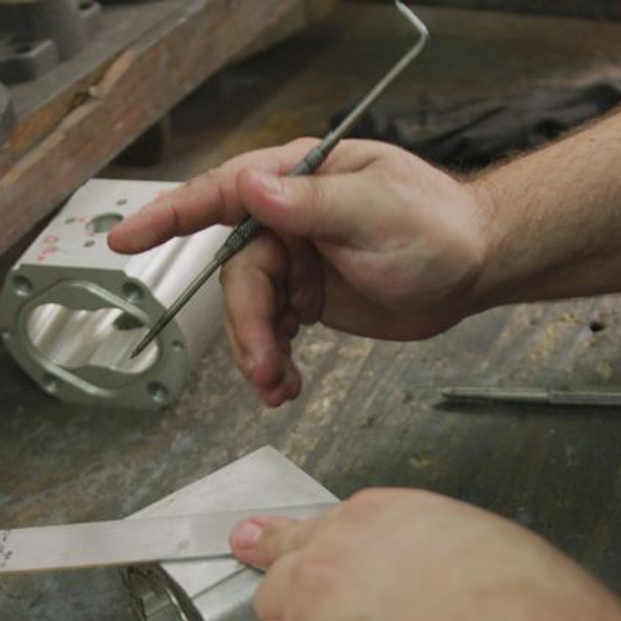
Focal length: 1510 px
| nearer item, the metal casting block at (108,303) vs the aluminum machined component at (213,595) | aluminum machined component |
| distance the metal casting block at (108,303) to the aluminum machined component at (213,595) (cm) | 19.3 |
